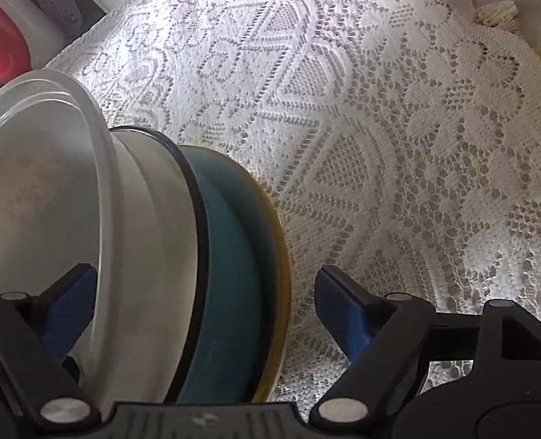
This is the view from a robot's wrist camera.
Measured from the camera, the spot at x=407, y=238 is 19cm away.
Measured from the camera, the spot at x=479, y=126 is 19cm away.
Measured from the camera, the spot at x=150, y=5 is 46cm away.
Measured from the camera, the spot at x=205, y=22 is 37cm away.
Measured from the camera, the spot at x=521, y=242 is 16cm away.
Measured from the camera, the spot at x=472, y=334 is 9cm away.
